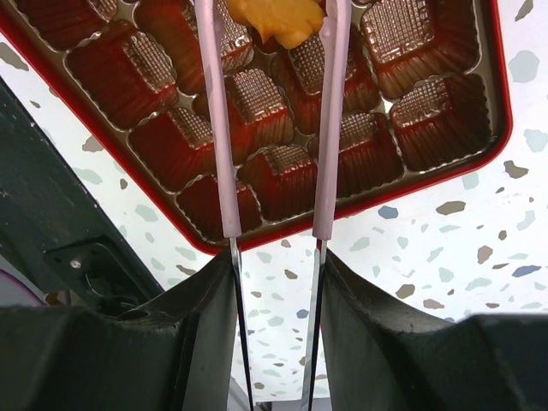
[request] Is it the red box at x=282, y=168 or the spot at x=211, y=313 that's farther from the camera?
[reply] It would be the red box at x=282, y=168.
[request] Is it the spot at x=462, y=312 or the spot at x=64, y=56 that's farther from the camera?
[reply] It would be the spot at x=462, y=312.
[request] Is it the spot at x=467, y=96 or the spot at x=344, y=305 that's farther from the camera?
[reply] It would be the spot at x=467, y=96.
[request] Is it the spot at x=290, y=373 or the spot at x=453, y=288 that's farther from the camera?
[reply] It would be the spot at x=290, y=373.
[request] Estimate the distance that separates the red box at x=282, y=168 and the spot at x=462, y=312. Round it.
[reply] About 23 cm.
